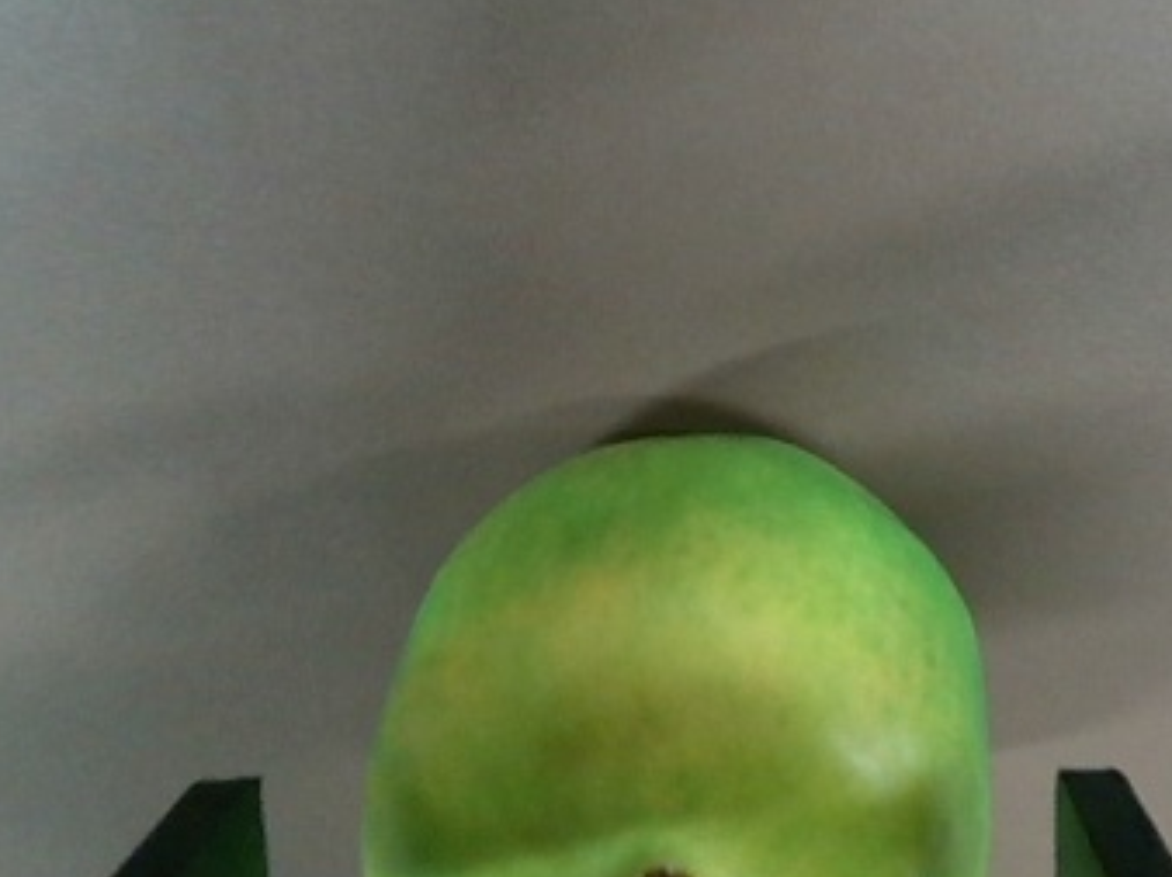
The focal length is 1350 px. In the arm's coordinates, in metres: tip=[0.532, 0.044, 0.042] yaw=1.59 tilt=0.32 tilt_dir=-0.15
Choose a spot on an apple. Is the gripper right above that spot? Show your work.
Apple: pixel (677, 805)
Going straight down, the gripper lands at: (662, 798)
Gap right in the picture ≈ 0.004 m
Gap up in the picture ≈ 0.015 m
Picture right, in the arm's axes = (cos(yaw), sin(yaw)) = (cos(1.59), sin(1.59)) = (-0.019, 1.000)
Picture up, in the arm's axes = (-sin(yaw), cos(yaw)) = (-1.000, -0.019)
Move = gap right * picture right + gap up * picture up = 0.004 * (-0.019, 1.000) + 0.015 * (-1.000, -0.019) = (-0.015, 0.004) m
New position = tip + move = (0.532, 0.044) + (-0.015, 0.004) = (0.517, 0.048) m
Distance to move = sqrt((-0.015)^2 + 0.004^2) = 0.016 m
Lined up (within 0.02 m)? 0.016 < 0.02, so yes
